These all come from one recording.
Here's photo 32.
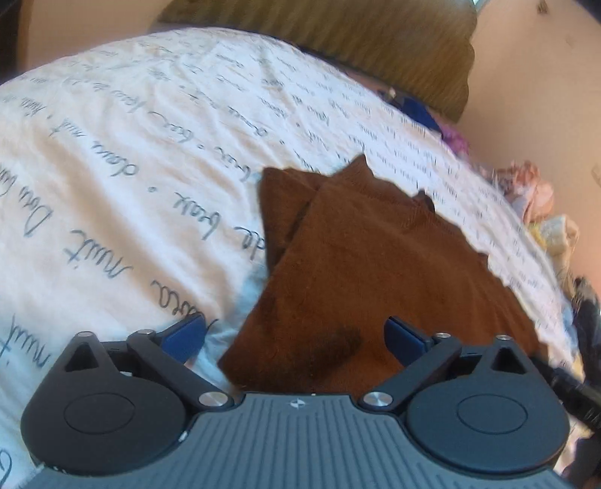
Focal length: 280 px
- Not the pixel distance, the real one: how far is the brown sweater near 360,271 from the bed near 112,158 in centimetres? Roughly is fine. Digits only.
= 20
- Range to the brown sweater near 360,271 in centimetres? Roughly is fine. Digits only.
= 21
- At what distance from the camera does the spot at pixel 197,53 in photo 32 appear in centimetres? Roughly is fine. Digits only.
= 31
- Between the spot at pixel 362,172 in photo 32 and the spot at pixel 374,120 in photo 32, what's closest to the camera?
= spot at pixel 362,172 in photo 32
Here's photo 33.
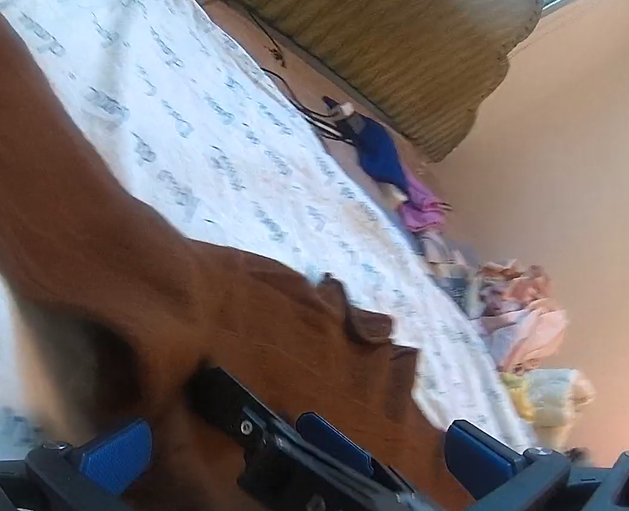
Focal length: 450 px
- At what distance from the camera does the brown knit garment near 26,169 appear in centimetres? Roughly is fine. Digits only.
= 19
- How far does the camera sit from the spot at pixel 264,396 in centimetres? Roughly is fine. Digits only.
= 26
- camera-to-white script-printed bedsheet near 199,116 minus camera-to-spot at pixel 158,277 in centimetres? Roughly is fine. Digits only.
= 15
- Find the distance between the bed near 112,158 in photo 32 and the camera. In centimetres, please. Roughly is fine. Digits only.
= 16
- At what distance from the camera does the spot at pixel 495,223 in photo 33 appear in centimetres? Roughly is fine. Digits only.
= 212
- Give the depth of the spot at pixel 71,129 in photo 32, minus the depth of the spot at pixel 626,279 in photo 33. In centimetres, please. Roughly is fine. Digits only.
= -166
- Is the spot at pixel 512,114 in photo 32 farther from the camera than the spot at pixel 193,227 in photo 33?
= Yes.
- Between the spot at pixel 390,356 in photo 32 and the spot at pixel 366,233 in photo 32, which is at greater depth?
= spot at pixel 366,233 in photo 32
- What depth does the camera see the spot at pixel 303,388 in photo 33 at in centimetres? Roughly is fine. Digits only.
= 30
